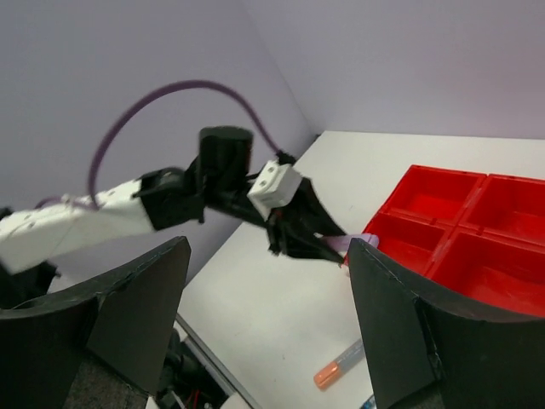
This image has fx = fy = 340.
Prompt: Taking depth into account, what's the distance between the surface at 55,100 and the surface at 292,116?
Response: Around 25.4 in.

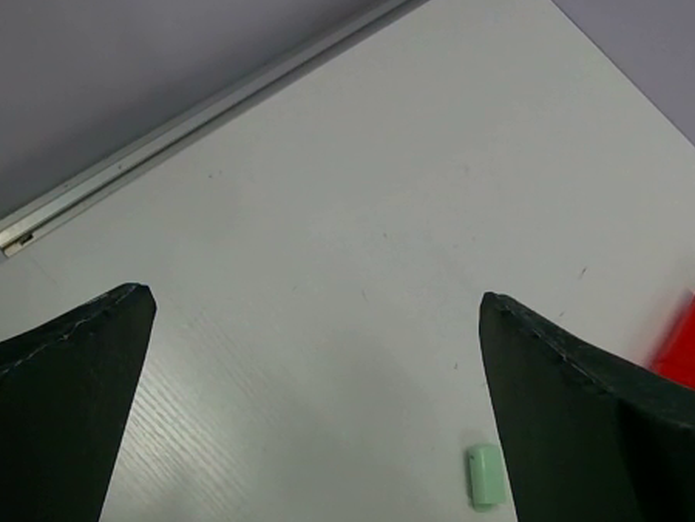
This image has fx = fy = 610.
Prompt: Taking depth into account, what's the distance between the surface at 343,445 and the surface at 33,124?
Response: Around 11.4 in.

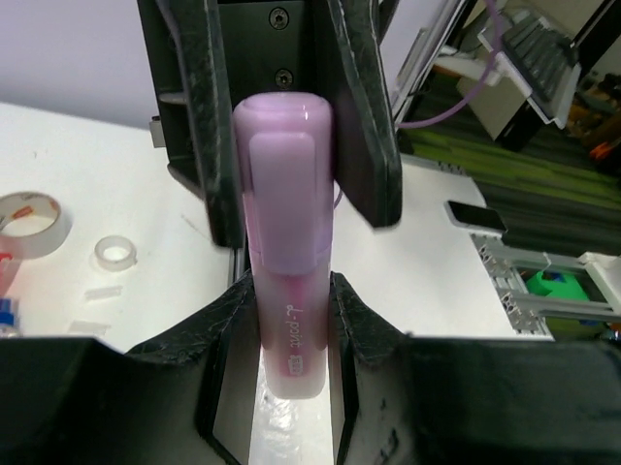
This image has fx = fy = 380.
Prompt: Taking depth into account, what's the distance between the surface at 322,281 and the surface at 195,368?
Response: Around 2.5 in.

